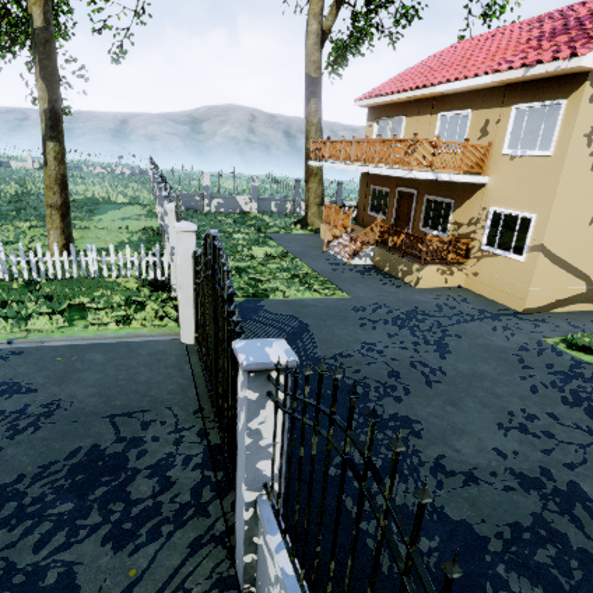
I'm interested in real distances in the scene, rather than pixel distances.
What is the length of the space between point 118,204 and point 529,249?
2511 cm

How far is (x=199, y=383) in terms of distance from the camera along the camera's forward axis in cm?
809

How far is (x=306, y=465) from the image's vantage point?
6007 millimetres

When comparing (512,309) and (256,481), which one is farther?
(512,309)

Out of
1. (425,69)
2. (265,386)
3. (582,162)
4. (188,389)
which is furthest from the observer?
(425,69)

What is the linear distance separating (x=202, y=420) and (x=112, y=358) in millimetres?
2895

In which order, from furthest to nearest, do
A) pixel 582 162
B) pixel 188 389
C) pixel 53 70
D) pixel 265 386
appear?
pixel 53 70 → pixel 582 162 → pixel 188 389 → pixel 265 386

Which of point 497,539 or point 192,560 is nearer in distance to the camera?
point 192,560

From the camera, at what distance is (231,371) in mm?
5417

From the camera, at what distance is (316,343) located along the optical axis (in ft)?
33.9

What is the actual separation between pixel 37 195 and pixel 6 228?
12.2m

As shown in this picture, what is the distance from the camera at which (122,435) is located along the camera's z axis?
635 cm

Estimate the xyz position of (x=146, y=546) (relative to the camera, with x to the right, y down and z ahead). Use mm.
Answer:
(-1588, 2653, 4501)

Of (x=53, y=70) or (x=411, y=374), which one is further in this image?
(x=53, y=70)

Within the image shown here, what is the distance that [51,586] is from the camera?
400 centimetres

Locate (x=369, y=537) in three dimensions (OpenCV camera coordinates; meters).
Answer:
(0.84, 2.77, 4.80)

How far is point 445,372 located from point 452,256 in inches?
309

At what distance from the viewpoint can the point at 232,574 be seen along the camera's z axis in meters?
4.24

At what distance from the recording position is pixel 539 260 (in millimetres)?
13320

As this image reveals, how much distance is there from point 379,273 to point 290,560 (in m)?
15.3

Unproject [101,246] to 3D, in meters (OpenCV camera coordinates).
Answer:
(-7.47, -1.79, 17.79)

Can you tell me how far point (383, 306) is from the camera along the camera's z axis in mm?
13416

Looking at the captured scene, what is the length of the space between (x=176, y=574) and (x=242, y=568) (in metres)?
0.77
